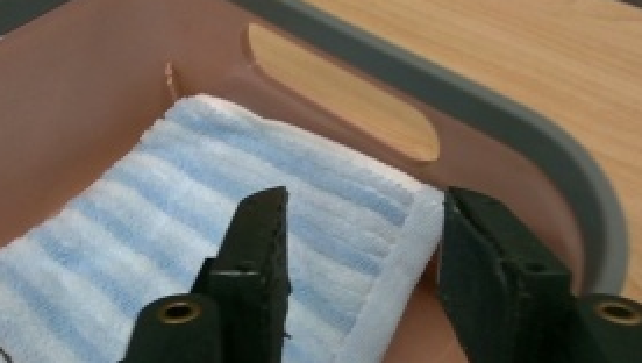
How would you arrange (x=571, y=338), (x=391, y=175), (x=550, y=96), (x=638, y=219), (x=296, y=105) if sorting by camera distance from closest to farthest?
(x=571, y=338) < (x=391, y=175) < (x=296, y=105) < (x=638, y=219) < (x=550, y=96)

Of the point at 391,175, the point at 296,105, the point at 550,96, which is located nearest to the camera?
the point at 391,175

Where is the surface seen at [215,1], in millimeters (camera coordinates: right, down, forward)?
(-37, -63, 179)

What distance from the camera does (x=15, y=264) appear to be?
169 mm

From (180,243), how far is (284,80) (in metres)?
0.070

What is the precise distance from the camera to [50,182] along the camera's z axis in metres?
0.208

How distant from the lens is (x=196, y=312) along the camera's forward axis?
0.069 metres

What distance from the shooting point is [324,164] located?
17.3 cm

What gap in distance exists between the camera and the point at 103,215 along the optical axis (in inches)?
7.28

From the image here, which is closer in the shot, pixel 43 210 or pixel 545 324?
pixel 545 324

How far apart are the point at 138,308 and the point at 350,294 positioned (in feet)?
0.228

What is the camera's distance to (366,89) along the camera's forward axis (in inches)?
10.28

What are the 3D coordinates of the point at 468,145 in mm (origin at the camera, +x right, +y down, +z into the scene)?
(40, -10, 138)

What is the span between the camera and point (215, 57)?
0.197 metres

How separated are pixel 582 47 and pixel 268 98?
18.9cm

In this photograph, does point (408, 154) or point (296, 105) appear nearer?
point (408, 154)

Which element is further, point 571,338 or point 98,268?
point 98,268

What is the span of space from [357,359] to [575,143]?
0.082 meters

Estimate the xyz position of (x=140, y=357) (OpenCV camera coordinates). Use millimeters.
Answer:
(-22, 21, 61)

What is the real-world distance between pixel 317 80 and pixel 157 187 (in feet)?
0.360

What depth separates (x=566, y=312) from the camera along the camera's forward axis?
71 millimetres

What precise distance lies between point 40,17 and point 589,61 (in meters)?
0.259

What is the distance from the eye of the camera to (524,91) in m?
0.257
